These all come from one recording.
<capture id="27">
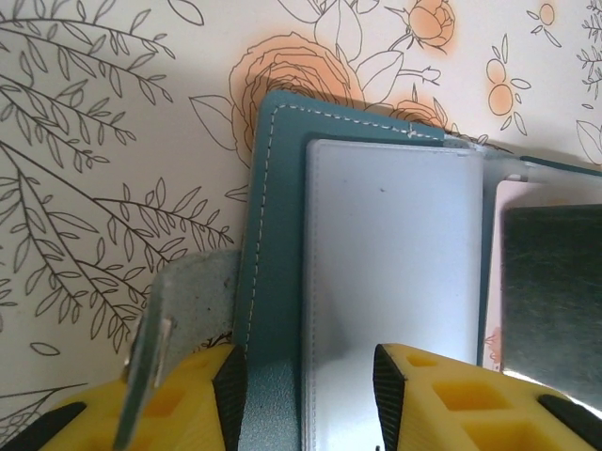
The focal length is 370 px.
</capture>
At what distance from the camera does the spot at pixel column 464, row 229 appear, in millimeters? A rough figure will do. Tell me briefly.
111 mm.

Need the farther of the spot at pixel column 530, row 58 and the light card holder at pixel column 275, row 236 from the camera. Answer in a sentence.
The spot at pixel column 530, row 58 is farther.

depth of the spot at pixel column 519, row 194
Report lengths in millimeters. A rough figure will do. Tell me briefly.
123 mm.

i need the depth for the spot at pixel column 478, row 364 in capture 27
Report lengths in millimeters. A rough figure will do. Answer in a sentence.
The camera is 121 mm from the spot at pixel column 478, row 364 in capture 27.

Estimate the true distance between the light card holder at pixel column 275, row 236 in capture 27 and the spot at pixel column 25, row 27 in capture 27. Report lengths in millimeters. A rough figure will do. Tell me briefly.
Close to 69 mm.

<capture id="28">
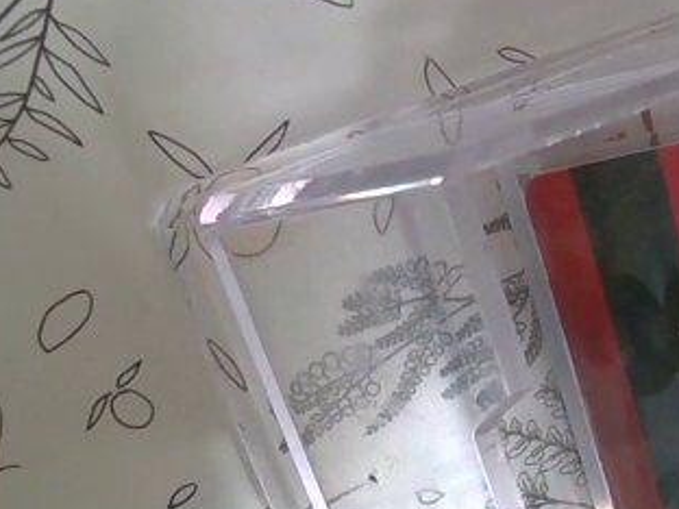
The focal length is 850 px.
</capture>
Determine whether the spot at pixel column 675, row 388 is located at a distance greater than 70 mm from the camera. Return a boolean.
true

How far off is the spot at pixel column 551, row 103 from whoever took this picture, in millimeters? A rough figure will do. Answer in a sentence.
It's 125 mm away.

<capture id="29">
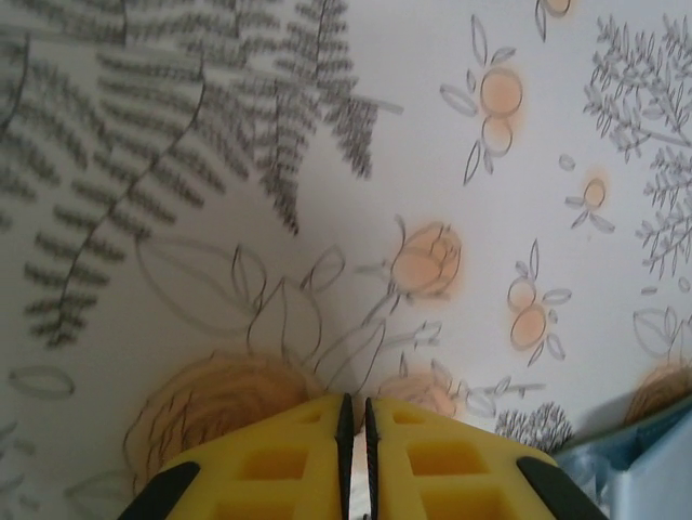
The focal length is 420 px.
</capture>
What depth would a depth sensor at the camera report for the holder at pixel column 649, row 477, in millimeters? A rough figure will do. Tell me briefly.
About 122 mm.

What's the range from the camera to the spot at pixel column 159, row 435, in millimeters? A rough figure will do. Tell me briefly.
Somewhere near 79 mm.

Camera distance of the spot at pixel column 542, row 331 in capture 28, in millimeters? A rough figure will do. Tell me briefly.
132 mm, roughly.

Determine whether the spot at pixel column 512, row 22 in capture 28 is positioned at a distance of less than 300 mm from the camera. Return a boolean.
true

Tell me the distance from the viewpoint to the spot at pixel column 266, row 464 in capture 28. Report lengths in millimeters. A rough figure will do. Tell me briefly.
118 mm or so.

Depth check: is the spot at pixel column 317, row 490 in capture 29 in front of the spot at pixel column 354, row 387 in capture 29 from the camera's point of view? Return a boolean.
true

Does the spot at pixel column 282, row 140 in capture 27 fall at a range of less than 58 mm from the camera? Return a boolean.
false

